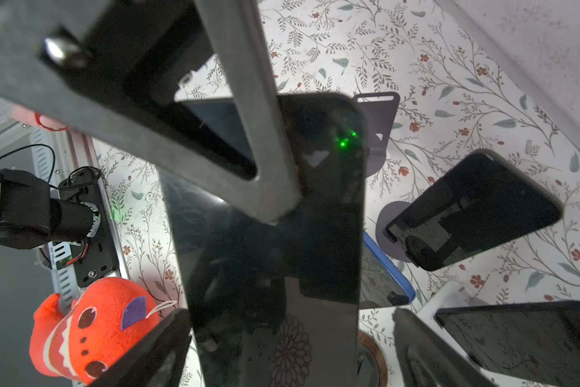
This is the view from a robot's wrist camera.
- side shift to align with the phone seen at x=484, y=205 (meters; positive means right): 0.164
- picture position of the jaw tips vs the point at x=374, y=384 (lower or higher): higher
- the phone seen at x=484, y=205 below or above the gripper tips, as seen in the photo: above
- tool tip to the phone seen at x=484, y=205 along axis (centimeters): 10.1
